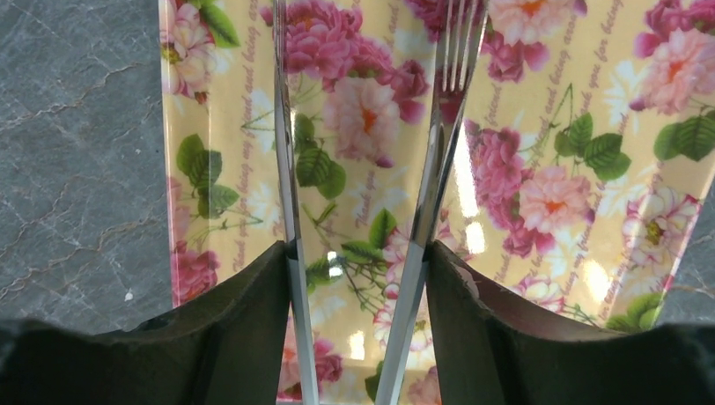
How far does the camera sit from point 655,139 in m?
0.157

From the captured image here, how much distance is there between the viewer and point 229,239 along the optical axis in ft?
0.548

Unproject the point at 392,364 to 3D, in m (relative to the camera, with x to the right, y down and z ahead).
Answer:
(0.015, 0.068, 0.159)

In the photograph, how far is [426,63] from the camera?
145 mm

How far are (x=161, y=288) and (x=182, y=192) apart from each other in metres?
0.055

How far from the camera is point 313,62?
14.5cm

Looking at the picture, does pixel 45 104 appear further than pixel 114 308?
No

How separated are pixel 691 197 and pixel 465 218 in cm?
9.2

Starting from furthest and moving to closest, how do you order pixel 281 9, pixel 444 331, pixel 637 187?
pixel 637 187 > pixel 281 9 > pixel 444 331

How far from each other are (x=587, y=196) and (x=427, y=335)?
0.096 metres

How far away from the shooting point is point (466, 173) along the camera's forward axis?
0.158 meters

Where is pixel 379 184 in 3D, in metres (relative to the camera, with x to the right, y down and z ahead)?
(0.009, -0.008, 0.159)

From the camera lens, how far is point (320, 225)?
0.165 meters

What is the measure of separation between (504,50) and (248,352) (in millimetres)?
135

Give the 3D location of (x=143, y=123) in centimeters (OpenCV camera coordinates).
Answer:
(-8.7, -3.2, 15.5)

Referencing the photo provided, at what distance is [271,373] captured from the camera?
11.1 cm

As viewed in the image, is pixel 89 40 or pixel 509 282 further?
pixel 509 282

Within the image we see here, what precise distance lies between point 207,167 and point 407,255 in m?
0.090

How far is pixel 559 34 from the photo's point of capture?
0.143 metres

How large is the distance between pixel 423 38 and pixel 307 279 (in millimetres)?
112

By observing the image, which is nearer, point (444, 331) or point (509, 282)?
point (444, 331)

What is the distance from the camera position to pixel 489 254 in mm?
170

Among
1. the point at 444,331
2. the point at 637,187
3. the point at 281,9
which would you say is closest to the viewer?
the point at 444,331
